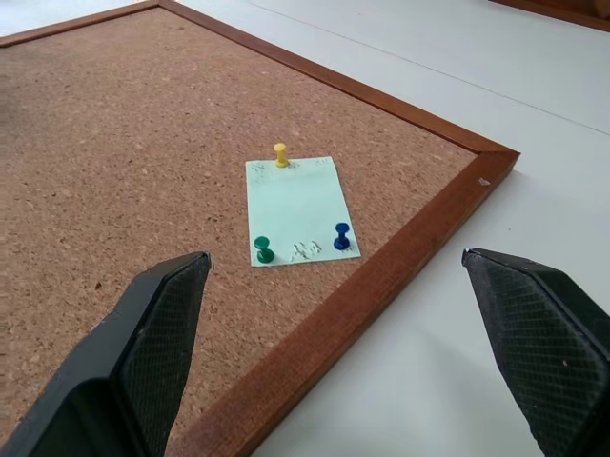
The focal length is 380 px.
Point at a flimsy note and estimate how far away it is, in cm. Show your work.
Location: (294, 211)
Edge pixels: (248, 214), (346, 207)
Size in pixels = sqrt((346 - 248)^2 + (214 - 207)^2) = 98 px
Real size ≈ 5.0 cm
Depth = focal length * real size / size in pixels = 380 * 5.0 / 98 = 19.4 cm
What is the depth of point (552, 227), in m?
0.201
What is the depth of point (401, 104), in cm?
26.4
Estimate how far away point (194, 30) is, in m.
0.350
